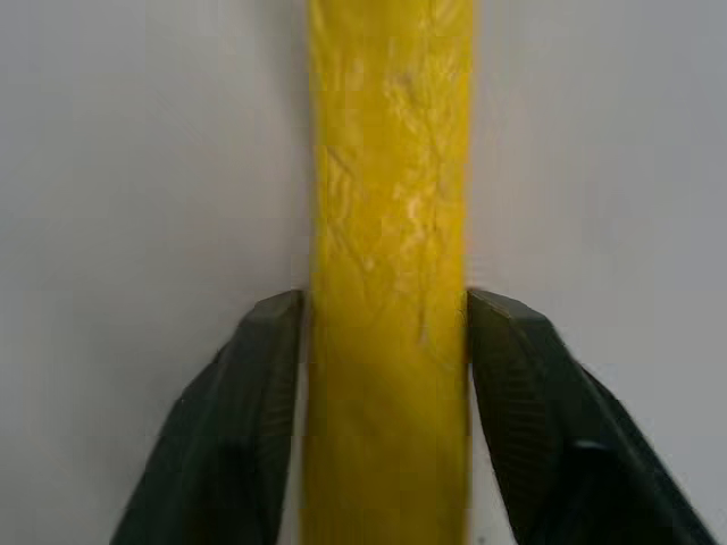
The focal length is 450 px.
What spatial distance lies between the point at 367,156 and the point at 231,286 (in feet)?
0.149

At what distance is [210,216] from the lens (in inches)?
4.06

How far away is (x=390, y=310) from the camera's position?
0.079 m

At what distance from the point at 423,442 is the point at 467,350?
0.019m

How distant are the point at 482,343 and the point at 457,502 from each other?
0.029 m

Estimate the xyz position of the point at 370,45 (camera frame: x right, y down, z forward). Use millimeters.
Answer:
(2, -38, 75)

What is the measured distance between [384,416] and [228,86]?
0.079 m

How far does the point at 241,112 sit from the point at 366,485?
8.2 cm

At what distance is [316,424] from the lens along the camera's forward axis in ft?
0.272

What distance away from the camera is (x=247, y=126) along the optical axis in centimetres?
10.1

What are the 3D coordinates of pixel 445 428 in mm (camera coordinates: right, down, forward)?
(16, 28, 80)

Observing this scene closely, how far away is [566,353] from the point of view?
2.62 inches

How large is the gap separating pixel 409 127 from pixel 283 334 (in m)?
0.041

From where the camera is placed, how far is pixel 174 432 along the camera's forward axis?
0.063m

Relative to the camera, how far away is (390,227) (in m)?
0.079

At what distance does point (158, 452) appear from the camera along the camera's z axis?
2.41 inches

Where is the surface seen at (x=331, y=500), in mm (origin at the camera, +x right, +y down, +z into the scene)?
(-5, 41, 80)

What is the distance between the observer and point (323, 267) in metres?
0.084
